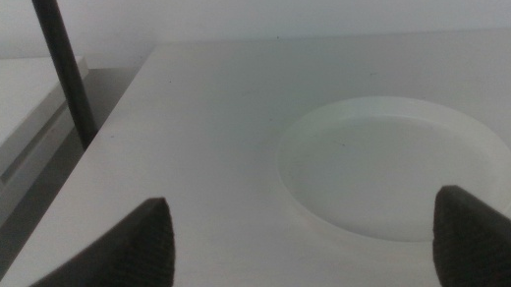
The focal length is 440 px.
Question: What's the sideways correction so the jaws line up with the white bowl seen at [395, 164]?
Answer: Right: 85 millimeters.

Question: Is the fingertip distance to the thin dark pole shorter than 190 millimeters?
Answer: No.

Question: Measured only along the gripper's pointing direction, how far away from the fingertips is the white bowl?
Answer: 237 millimeters.

